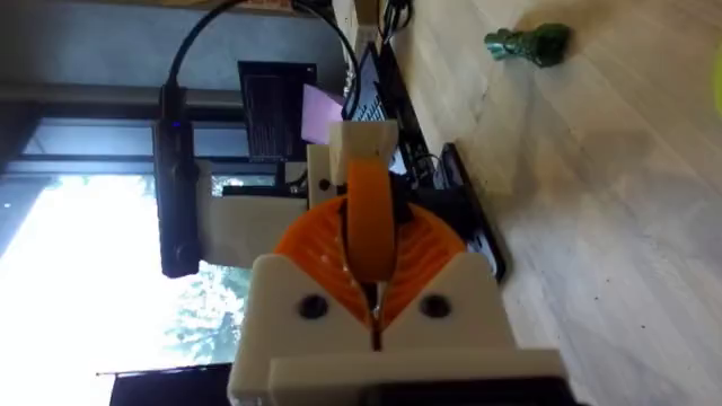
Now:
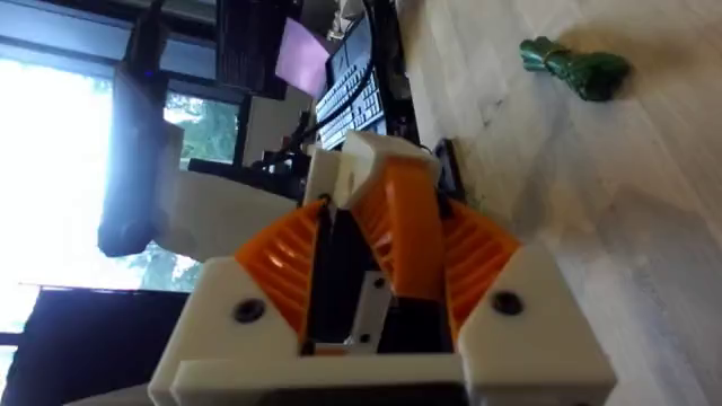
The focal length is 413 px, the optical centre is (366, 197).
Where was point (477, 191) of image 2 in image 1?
[481, 179]
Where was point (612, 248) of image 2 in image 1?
[590, 184]
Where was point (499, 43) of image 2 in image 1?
[473, 47]
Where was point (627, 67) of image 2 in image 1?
[567, 30]
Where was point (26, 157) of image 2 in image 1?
[96, 256]
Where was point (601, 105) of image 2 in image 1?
[556, 67]
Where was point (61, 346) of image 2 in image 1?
out of view
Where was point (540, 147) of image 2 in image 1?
[521, 121]
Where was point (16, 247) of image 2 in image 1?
[94, 341]
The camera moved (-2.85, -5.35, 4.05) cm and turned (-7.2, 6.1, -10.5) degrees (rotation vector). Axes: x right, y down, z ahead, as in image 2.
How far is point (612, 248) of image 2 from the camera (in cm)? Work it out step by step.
In image 1: (590, 184)
Lens distortion: small
Without the rotation = (590, 184) rotated by (7.2, -6.1, 10.5) degrees = (541, 169)
Parallax in y = 169 − 248 = -79 px
Pixels from centre = 169 − 197 = -28 px
Depth = (focal length × move down − pixels from centre × move ahead) / parallax = (413 × (-5.35) − (-28) × 4.05) / (-79) = (-2209.55 − (-113.4)) / (-79) = -2096.15 / (-79) = 26.5 cm
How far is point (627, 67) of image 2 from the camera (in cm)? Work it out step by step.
In image 1: (567, 30)
Lens distortion: small
Without the rotation = (567, 30) rotated by (7.2, -6.1, 10.5) degrees = (556, 13)
Parallax in x = 556 − 627 = -71 px
Pixels from centre = 556 − 366 = 190 px
Depth = (focal length × move right − pixels from centre × move ahead) / parallax = (413 × (-2.85) − 190 × 4.05) / (-71) = (-1177.05 − 769.5) / (-71) = -1946.55 / (-71) = 27.4 cm
